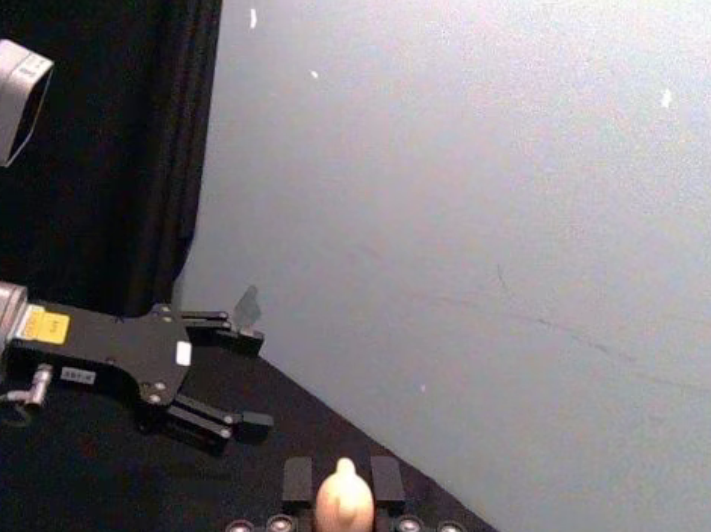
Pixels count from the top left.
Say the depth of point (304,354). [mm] 717 millimeters
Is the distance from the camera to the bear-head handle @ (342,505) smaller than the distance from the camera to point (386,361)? yep
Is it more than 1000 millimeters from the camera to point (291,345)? nope
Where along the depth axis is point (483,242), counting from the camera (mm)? 538 millimeters
